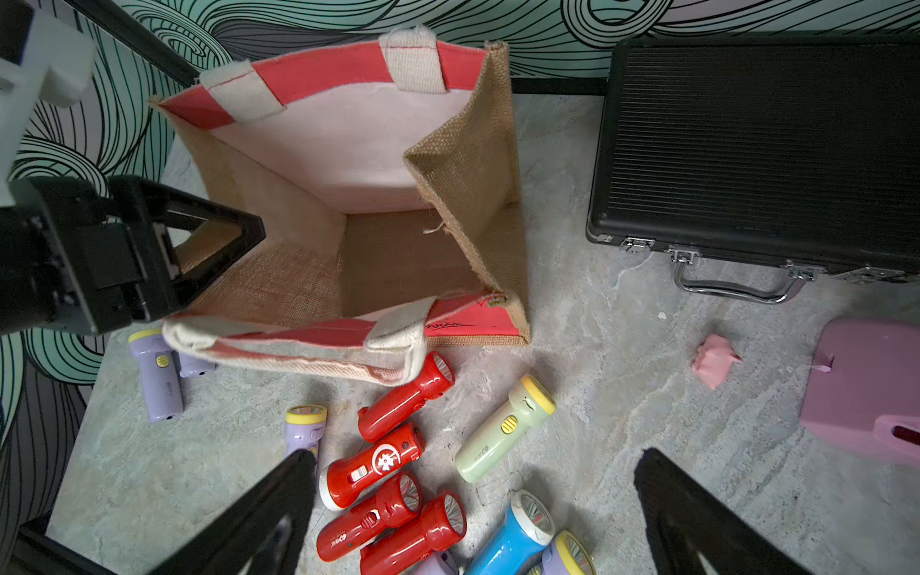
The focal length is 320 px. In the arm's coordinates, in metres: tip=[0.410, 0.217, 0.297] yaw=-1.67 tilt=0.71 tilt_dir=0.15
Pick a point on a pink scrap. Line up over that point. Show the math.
Pink scrap: at (717, 356)
Going straight down, the gripper lands at: (517, 392)
Offset right in the picture ~ 0.193 m
Offset up in the picture ~ 0.036 m
Picture right, in the arm's axes = (cos(yaw), sin(yaw)) = (cos(-1.67), sin(-1.67)) = (-0.099, -0.995)
Picture up, in the arm's axes = (-sin(yaw), cos(yaw)) = (0.995, -0.099)
Move = offset right * picture right + offset up * picture up = 0.193 * (-0.099, -0.995) + 0.036 * (0.995, -0.099) = (0.017, -0.196) m
New position = tip + move = (0.410, 0.217) + (0.017, -0.196) = (0.427, 0.021) m
Distance to move = sqrt(0.017**2 + (-0.196)**2) = 0.197 m
Lined up already (within 0.02 m)? 0.197 >= 0.02, so no
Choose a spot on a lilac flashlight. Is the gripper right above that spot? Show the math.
Lilac flashlight: at (304, 418)
Going straight down, the gripper lands at: (517, 392)
Offset right in the picture ~ -0.249 m
Offset up in the picture ~ -0.035 m
Picture right, in the arm's axes = (cos(yaw), sin(yaw)) = (cos(-1.67), sin(-1.67)) = (-0.099, -0.995)
Picture up, in the arm's axes = (-sin(yaw), cos(yaw)) = (0.995, -0.099)
Move = offset right * picture right + offset up * picture up = -0.249 * (-0.099, -0.995) + (-0.035) * (0.995, -0.099) = (-0.010, 0.251) m
New position = tip + move = (0.410, 0.217) + (-0.010, 0.251) = (0.400, 0.468) m
Distance to move = sqrt((-0.010)**2 + 0.251**2) = 0.251 m
Lined up (within 0.02 m)? 0.251 >= 0.02, so no
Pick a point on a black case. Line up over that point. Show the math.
Black case: at (758, 146)
Going straight down, the gripper lands at: (517, 392)
Offset right in the picture ~ 0.236 m
Offset up in the picture ~ 0.220 m
Picture right, in the arm's axes = (cos(yaw), sin(yaw)) = (cos(-1.67), sin(-1.67)) = (-0.099, -0.995)
Picture up, in the arm's axes = (-sin(yaw), cos(yaw)) = (0.995, -0.099)
Move = offset right * picture right + offset up * picture up = 0.236 * (-0.099, -0.995) + 0.220 * (0.995, -0.099) = (0.196, -0.257) m
New position = tip + move = (0.410, 0.217) + (0.196, -0.257) = (0.606, -0.040) m
Distance to move = sqrt(0.196**2 + (-0.257)**2) = 0.323 m
Lined up already (within 0.02 m)? 0.323 >= 0.02, so no
